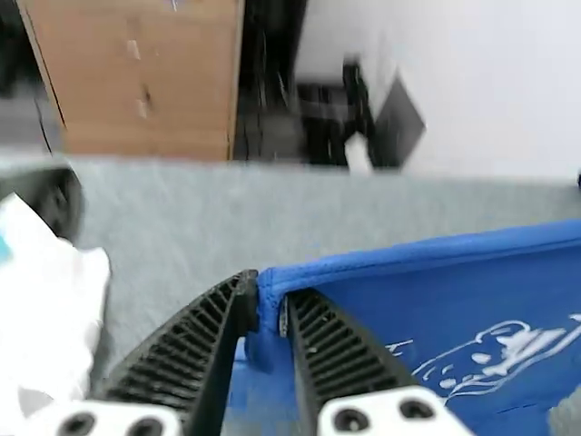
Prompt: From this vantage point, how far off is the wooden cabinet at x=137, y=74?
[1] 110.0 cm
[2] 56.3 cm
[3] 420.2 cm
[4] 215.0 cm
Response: 1

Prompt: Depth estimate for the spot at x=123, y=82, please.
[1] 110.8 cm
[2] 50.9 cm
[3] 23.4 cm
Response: 1

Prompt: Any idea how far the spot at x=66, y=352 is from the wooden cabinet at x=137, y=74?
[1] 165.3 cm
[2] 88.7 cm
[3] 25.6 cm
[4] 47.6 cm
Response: 2

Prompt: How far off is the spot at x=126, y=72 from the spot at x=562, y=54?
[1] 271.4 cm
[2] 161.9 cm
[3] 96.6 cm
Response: 3

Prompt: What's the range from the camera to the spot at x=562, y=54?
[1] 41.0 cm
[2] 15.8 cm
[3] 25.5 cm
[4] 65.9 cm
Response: 4

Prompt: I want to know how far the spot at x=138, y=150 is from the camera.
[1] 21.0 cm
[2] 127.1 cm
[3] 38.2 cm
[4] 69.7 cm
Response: 2

